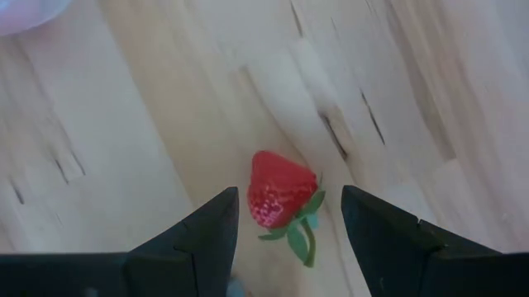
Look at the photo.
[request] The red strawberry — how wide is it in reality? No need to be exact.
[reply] 25 mm
